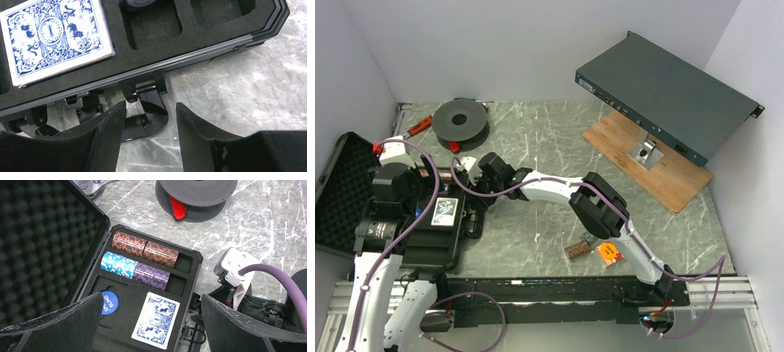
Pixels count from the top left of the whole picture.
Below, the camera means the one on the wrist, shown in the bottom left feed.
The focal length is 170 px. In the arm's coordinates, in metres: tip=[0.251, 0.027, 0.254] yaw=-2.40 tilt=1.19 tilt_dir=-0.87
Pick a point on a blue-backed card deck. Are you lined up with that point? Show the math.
Blue-backed card deck: at (156, 319)
Going straight down, the gripper lands at: (145, 315)
Gap right in the picture ≈ 0.019 m
Gap up in the picture ≈ -0.006 m
Picture right, in the arm's axes = (cos(yaw), sin(yaw)) = (cos(-2.40), sin(-2.40)) = (-0.737, -0.675)
Picture up, in the arm's axes = (-sin(yaw), cos(yaw)) = (0.675, -0.737)
Move = gap right · picture right + gap up · picture up = 0.019 · (-0.737, -0.675) + (-0.006) · (0.675, -0.737) = (-0.018, -0.008) m
New position = tip + move = (0.251, 0.027) + (-0.018, -0.008) = (0.233, 0.019) m
Distance to move = √((-0.018)² + (-0.008)²) = 0.01970 m
Lined up (within 0.02 m)? 0.01970 < 0.02, so yes
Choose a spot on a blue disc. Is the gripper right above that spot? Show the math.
Blue disc: at (109, 302)
Going straight down, the gripper lands at: (145, 315)
Gap right in the picture ≈ -0.070 m
Gap up in the picture ≈ 0.025 m
Picture right, in the arm's axes = (cos(yaw), sin(yaw)) = (cos(-2.40), sin(-2.40)) = (-0.737, -0.675)
Picture up, in the arm's axes = (-sin(yaw), cos(yaw)) = (0.675, -0.737)
Move = gap right · picture right + gap up · picture up = -0.070 · (-0.737, -0.675) + 0.025 · (0.675, -0.737) = (0.068, 0.029) m
New position = tip + move = (0.251, 0.027) + (0.068, 0.029) = (0.319, 0.056) m
Distance to move = √(0.068² + 0.029²) = 0.074 m
Lined up (within 0.02 m)? 0.074 ≥ 0.02, so no
